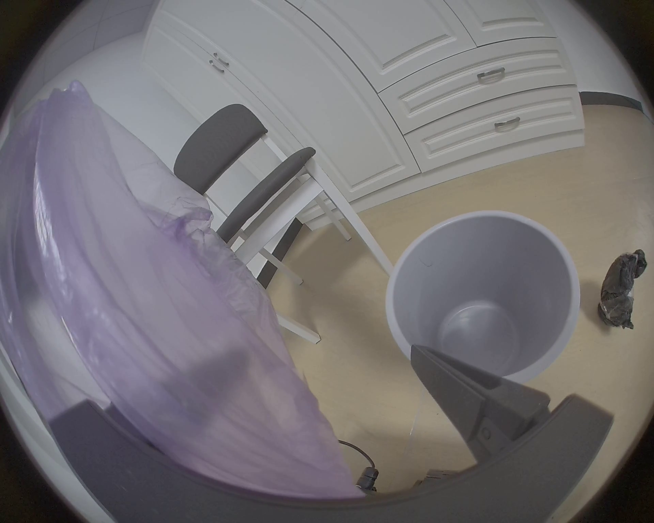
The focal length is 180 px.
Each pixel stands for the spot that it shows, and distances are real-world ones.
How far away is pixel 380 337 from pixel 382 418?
7.93 inches

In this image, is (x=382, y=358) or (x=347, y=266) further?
(x=347, y=266)

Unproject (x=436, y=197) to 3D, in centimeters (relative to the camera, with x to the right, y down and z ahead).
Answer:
(44.5, -26.2, 62.5)

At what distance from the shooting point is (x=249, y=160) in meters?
0.878

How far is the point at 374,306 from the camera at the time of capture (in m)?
0.518

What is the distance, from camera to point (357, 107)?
52.7cm

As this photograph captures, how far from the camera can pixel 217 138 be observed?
0.499 metres

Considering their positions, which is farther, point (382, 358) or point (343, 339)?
point (343, 339)

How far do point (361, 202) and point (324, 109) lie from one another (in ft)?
1.601

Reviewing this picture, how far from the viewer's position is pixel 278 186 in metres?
0.318

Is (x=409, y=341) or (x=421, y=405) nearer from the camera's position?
(x=409, y=341)

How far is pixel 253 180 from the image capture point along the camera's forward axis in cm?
103.5

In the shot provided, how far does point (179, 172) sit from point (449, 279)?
903mm

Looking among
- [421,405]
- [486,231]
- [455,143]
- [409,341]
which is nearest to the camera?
[409,341]

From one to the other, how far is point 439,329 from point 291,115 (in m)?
0.918

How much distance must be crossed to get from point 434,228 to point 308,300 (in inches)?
24.05

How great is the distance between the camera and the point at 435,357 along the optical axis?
0.067m

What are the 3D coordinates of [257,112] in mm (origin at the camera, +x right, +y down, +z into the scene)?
(-324, -695, 633)

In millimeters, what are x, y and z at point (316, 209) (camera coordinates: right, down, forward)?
(-63, -322, 1050)

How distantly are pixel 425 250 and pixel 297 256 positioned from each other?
3.055ft

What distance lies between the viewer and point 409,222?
64.8 cm

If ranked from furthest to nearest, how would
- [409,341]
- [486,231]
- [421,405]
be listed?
[421,405]
[486,231]
[409,341]

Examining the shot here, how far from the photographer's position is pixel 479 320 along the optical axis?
0.289m
